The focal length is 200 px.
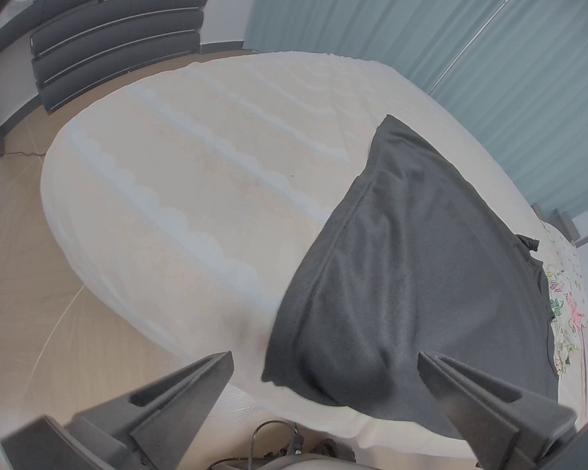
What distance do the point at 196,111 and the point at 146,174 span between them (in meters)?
0.09

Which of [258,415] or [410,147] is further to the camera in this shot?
[258,415]

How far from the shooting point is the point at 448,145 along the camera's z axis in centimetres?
42.9

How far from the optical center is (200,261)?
0.378 feet

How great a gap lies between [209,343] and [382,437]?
15.2cm

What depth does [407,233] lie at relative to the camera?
16.0cm

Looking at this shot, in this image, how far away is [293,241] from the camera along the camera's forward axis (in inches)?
5.39

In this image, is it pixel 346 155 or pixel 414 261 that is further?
pixel 346 155

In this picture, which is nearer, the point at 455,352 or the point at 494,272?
the point at 455,352

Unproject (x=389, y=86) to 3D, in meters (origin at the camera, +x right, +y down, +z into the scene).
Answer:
(0.298, -0.512, 0.551)

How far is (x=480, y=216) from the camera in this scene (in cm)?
26.0

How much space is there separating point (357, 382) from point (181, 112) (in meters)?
0.27

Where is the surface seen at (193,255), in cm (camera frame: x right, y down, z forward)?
(-6.0, 1.1, 11.6)

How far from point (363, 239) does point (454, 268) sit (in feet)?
0.40

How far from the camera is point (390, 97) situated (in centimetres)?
45.4

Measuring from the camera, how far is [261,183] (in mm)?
155

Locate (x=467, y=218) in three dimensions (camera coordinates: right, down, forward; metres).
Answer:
(0.254, -0.031, 0.234)

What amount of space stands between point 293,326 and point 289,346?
0.01m

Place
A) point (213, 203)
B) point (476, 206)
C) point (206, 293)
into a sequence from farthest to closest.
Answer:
point (476, 206)
point (213, 203)
point (206, 293)

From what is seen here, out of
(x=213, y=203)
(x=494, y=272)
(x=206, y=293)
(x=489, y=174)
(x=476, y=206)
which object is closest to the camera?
(x=206, y=293)

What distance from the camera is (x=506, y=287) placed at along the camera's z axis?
0.20m

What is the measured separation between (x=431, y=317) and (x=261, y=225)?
0.482 ft

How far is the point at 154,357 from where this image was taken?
0.39m
